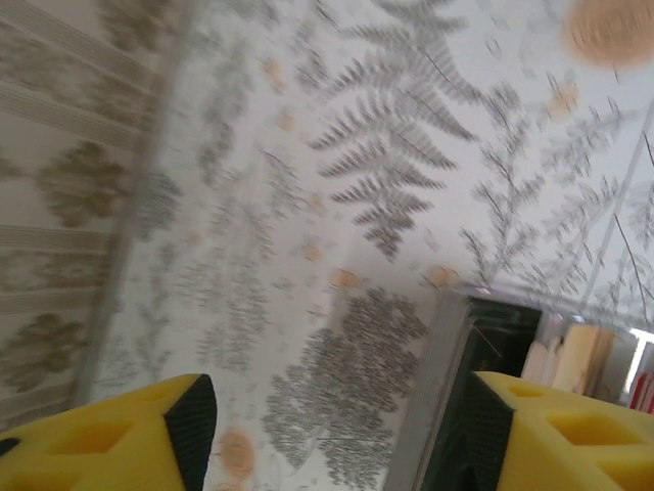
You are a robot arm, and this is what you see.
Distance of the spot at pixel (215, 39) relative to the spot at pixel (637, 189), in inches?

approx. 11.2 inches

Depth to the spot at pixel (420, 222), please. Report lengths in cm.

approx. 22.8 centimeters

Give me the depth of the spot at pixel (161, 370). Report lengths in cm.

approx. 29.8 centimeters

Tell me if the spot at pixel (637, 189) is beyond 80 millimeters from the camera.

yes

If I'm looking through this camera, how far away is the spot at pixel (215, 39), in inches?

approx. 11.5 inches

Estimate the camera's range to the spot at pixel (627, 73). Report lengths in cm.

approx. 19.2 centimeters

